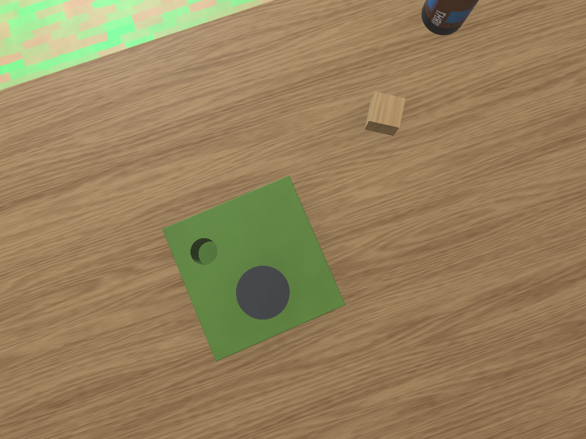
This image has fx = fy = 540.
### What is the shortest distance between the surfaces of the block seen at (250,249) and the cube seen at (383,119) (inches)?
4

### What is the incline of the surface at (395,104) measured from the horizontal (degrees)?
0

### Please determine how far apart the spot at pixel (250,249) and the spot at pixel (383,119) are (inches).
7

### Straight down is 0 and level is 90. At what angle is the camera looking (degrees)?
6

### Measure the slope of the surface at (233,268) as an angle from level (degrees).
0

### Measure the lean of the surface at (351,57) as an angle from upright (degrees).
90

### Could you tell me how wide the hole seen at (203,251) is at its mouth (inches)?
1

